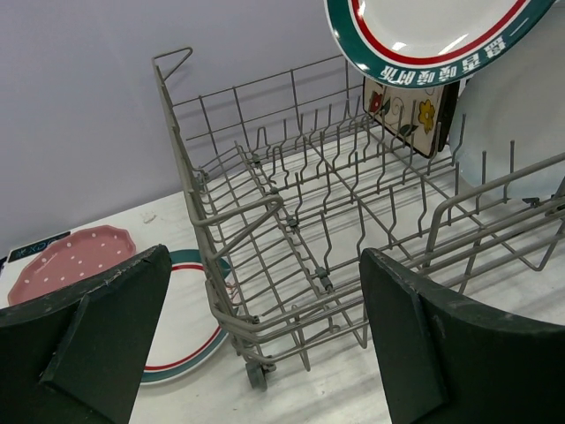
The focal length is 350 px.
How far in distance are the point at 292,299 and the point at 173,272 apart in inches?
7.47

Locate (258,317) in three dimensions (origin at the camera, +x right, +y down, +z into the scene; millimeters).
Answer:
(-22, 129, 437)

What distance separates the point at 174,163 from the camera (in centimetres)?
65.4

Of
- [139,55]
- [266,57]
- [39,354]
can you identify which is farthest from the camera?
[266,57]

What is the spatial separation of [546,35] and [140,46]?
1.754 feet

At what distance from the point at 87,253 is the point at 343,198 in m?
0.438

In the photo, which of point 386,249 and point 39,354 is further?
point 386,249

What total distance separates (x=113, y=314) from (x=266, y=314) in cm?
34.6

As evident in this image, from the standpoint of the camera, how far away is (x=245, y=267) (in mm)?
497

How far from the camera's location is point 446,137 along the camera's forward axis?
52.2cm

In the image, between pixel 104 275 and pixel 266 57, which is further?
pixel 266 57

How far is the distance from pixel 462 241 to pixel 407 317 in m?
0.221

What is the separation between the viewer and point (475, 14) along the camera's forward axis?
0.278 meters

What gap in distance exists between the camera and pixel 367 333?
1.308 ft

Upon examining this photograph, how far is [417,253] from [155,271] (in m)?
0.386

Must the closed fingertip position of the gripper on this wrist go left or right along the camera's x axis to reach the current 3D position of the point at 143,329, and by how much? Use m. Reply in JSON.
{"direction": "left", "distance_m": 0.042}

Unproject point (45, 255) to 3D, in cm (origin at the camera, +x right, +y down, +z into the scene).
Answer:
(-39.4, 6.9, 58.6)

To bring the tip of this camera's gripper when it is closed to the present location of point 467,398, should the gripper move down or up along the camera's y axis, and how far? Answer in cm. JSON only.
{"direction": "down", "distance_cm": 2.0}

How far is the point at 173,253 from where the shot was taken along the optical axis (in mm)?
537

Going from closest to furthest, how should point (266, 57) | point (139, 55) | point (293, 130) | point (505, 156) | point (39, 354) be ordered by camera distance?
point (39, 354), point (505, 156), point (139, 55), point (266, 57), point (293, 130)

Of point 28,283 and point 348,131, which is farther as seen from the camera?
point 348,131

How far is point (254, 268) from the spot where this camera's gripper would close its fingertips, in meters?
0.348

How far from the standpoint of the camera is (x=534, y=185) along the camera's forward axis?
425 mm

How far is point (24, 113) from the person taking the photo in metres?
0.524

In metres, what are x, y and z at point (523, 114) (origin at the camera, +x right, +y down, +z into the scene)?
(0.322, -0.131, 0.444)

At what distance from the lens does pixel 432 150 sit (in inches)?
21.08

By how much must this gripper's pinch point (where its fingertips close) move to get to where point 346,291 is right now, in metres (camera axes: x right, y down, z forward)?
(0.061, 0.044, 0.124)
